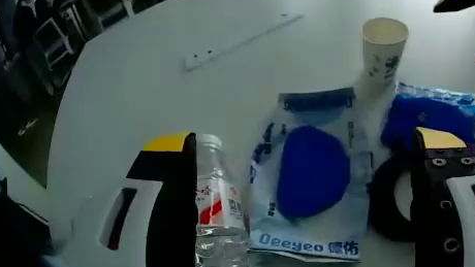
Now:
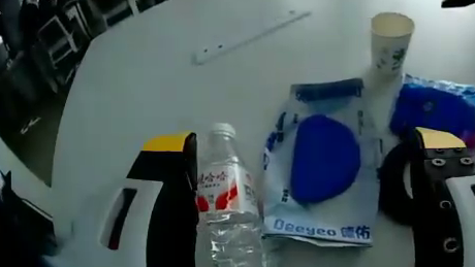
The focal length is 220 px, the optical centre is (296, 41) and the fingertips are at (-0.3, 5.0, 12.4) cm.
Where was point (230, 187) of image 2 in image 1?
[213, 201]
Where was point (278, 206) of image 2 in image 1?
[264, 220]
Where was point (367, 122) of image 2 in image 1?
[357, 133]
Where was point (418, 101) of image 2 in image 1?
[412, 111]
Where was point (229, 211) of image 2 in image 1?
[212, 226]
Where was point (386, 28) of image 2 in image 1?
[378, 35]
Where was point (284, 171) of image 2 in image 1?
[271, 184]
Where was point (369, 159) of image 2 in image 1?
[358, 173]
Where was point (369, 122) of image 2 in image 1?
[359, 133]
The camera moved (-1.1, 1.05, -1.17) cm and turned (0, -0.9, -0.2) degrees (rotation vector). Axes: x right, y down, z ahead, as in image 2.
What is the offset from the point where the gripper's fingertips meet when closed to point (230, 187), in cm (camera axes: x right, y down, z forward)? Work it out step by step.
Match in image 1: (213, 201)
Lens distortion: too large to triangulate
Depth ≈ 15.6 cm
Right of the camera ≈ -5.8 cm
Down from the camera ≈ 12.9 cm
From the fingertips = (right, down, depth) - fingertips = (-5.8, 12.9, 15.6) - (-0.3, 5.0, 12.4) = (-5.5, 7.9, 3.2) cm
Between the fingers? no
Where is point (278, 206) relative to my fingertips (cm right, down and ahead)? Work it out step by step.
Match in image 1: (264, 220)
Lens distortion: too large to triangulate
Depth ≈ 16.9 cm
Right of the camera ≈ -1.8 cm
Down from the camera ≈ 16.2 cm
From the fingertips = (right, down, depth) - fingertips = (-1.8, 16.2, 16.9) - (-0.3, 5.0, 12.4) = (-1.5, 11.2, 4.5) cm
Between the fingers? no
